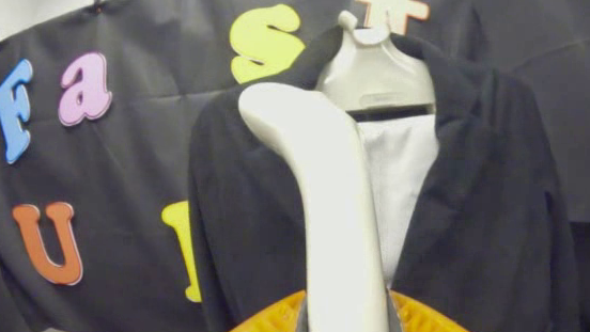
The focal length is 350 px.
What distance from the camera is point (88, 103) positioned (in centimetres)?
85.2

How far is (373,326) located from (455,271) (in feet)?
0.763

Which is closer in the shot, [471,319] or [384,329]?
[384,329]

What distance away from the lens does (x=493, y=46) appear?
720 mm

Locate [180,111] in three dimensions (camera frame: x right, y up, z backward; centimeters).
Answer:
(-30.1, 15.6, -84.6)

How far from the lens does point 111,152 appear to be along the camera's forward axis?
0.848 metres

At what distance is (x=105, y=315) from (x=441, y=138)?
1.073 metres

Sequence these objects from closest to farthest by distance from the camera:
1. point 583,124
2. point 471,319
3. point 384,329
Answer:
point 384,329, point 471,319, point 583,124

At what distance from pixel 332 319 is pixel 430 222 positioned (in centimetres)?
21.5

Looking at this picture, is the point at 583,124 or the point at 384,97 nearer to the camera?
the point at 384,97

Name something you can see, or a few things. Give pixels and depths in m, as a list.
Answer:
- light panel [404, 178]: 0.315 m
- pale mannequin torso [376, 72]: 0.350 m
- garment steamer [335, 269]: 0.117 m
- dark jacket [495, 226]: 0.293 m

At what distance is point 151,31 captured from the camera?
2.807 ft

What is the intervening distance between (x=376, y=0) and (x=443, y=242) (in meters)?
0.823

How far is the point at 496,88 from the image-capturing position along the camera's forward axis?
0.329 m

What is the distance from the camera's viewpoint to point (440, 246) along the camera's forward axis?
294 mm

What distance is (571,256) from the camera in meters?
0.292

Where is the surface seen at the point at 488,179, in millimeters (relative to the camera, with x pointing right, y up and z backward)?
(189, -17, -300)

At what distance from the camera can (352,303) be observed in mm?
108
